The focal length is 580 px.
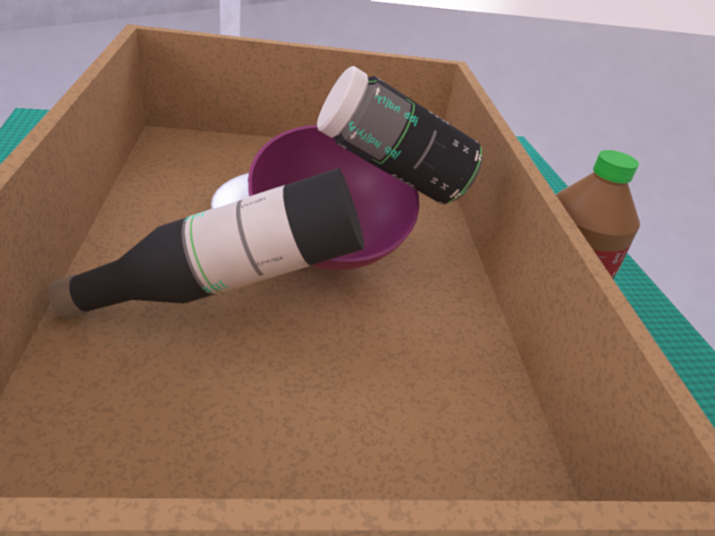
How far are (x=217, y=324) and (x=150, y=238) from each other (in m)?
0.09

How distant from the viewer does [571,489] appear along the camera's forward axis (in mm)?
379

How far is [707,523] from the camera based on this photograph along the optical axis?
237 millimetres

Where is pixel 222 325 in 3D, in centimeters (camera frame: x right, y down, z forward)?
(-10.6, 4.6, 45.8)

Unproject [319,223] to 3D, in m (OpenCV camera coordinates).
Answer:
(-0.025, -0.029, 0.384)

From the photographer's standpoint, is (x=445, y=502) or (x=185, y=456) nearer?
(x=445, y=502)

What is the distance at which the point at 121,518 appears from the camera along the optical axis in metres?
0.21

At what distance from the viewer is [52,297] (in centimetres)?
42.4

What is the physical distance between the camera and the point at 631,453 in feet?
1.06

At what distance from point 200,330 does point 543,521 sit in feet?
0.98

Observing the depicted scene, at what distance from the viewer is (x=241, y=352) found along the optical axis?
1.437 feet

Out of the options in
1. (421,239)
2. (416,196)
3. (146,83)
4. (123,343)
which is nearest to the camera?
(123,343)

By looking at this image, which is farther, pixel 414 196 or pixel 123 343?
pixel 414 196

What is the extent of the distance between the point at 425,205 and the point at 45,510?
51.2cm

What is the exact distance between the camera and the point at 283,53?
0.68 meters

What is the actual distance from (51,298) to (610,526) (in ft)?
1.27

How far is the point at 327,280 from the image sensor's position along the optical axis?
52.2 cm
